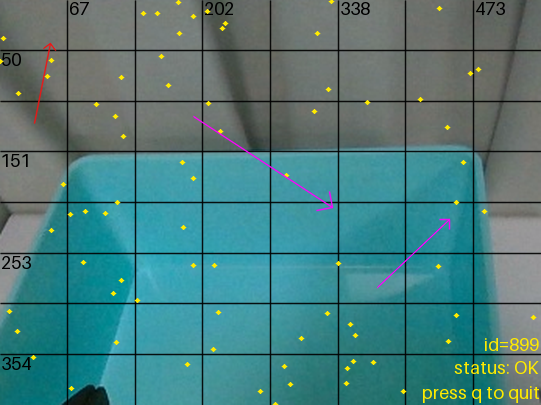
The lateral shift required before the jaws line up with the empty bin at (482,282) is 8 cm right.
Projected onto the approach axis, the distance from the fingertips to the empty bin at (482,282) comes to 17 cm.
